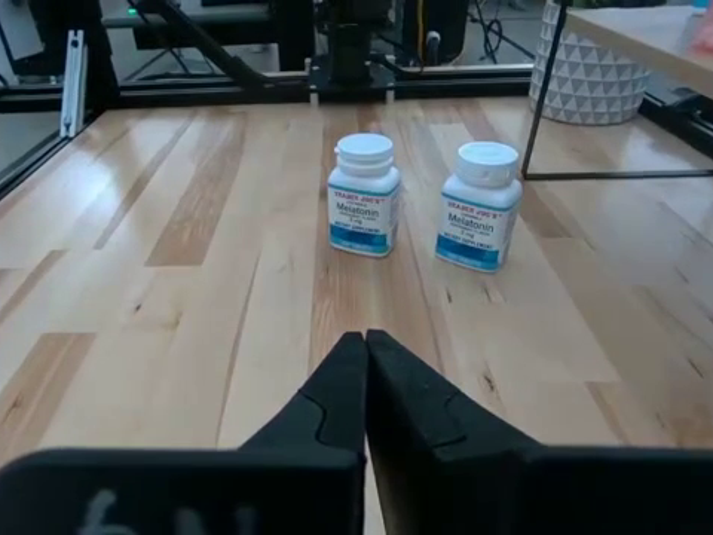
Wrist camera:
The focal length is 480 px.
Could you check which is nearer to the camera, the spot at <620, 508> or the spot at <228, 201>?
spot at <620, 508>
Check the photo: how much farther is the spot at <551, 158> than the spot at <691, 458>, in inches? Leave out the unit.
19.4
Which lies at a shorter distance from the camera: the spot at <288, 415> or the spot at <612, 82>?
spot at <288, 415>
Estimate how far from the lens the spot at <663, 216> is. (in inches) Leave out the unit.
16.9
Estimate the real-world distance between the spot at <551, 158> and the spot at <620, 508>. (in inches) Leave out the unit.
21.3
